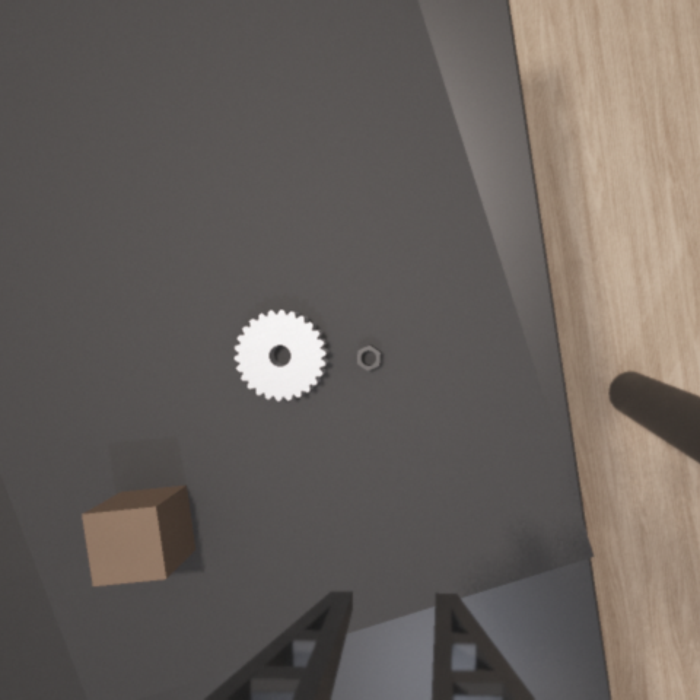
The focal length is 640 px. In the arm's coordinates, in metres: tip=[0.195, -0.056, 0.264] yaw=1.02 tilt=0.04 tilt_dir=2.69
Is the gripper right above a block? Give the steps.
Block: pixel (139, 535)
Spot straight below the gripper: (429, 411)
Offset right in the picture ≈ -0.151 m
Offset up in the picture ≈ -0.063 m
Picture right, in the arm's axes = (cos(yaw), sin(yaw)) = (cos(1.02), sin(1.02)) = (0.523, 0.852)
Picture up, in the arm's axes = (-sin(yaw), cos(yaw)) = (-0.852, 0.523)
Move = offset right × picture right + offset up × picture up = -0.151 × (0.523, 0.852) + (-0.063) × (-0.852, 0.523) = (-0.025, -0.162) m
Goal = tip + move = (0.195, -0.056) + (-0.025, -0.162) = (0.170, -0.218) m
Distance to move = √((-0.025)² + (-0.162)²) = 0.164 m
Lined up (within 0.02 m)? 0.164 ≥ 0.02, so no
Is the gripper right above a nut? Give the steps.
Nut: pixel (360, 358)
Spot straight below the gripper: (429, 411)
Offset right in the picture ≈ -0.039 m
Offset up in the picture ≈ 0.030 m
Picture right, in the arm's axes = (cos(yaw), sin(yaw)) = (cos(1.02), sin(1.02)) = (0.523, 0.852)
Picture up, in the arm's axes = (-sin(yaw), cos(yaw)) = (-0.852, 0.523)
Move = offset right × picture right + offset up × picture up = -0.039 × (0.523, 0.852) + 0.030 × (-0.852, 0.523) = (-0.046, -0.018) m
Goal = tip + move = (0.195, -0.056) + (-0.046, -0.018) = (0.149, -0.074) m
Distance to move = √((-0.046)² + (-0.018)²) = 0.049 m
Lined up (within 0.02 m)? 0.049 ≥ 0.02, so no
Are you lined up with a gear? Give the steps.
Gear: pixel (266, 363)
Spot straight below the gripper: (429, 411)
Offset right in the picture ≈ -0.092 m
Offset up in the picture ≈ 0.027 m
Picture right, in the arm's axes = (cos(yaw), sin(yaw)) = (cos(1.02), sin(1.02)) = (0.523, 0.852)
Picture up, in the arm's axes = (-sin(yaw), cos(yaw)) = (-0.852, 0.523)
Move = offset right × picture right + offset up × picture up = -0.092 × (0.523, 0.852) + 0.027 × (-0.852, 0.523) = (-0.071, -0.064) m
Goal = tip + move = (0.195, -0.056) + (-0.071, -0.064) = (0.124, -0.120) m
Distance to move = √((-0.071)² + (-0.064)²) = 0.096 m
Lined up (within 0.02 m)? 0.096 ≥ 0.02, so no
